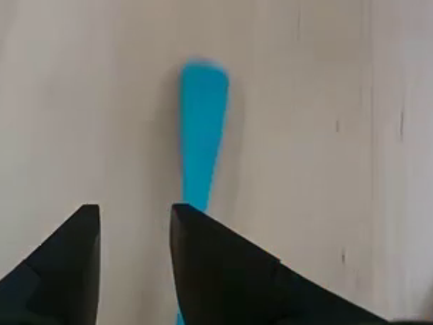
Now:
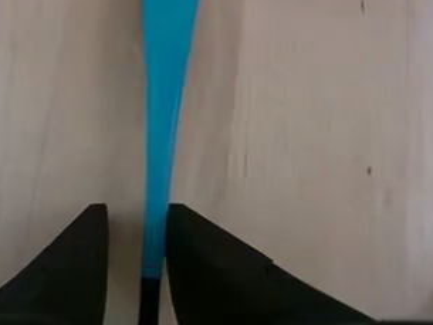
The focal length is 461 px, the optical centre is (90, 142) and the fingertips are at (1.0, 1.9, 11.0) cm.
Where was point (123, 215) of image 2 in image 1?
[159, 293]
